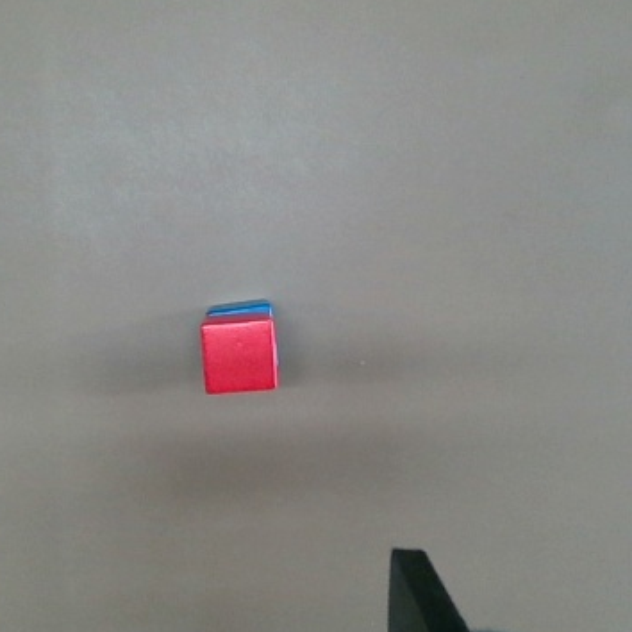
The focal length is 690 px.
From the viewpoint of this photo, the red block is 47 centimeters away.
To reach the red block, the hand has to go right.
